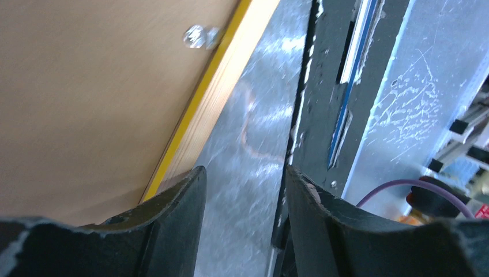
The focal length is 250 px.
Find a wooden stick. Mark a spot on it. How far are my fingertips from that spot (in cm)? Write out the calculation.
Where the fingertips would meet: pixel (245, 170), depth ~ 14.9 cm
Wooden stick: pixel (254, 14), depth ~ 13.1 cm
Forward = object depth - fingertip depth = 13.1 - 14.9 = -1.8 cm
Right of the fingertips ~ 0.5 cm
Down from the fingertips ~ -8.5 cm
Total distance = sqrt(forward**2 + right**2 + down**2) = sqrt((-1.8)**2 + 0.5**2 + (-8.5)**2) = 8.7 cm
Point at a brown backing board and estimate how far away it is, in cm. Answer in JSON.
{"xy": [101, 69], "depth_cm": 10.7}
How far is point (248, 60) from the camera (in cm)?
15.1
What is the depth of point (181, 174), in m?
0.15
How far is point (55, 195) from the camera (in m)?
0.12
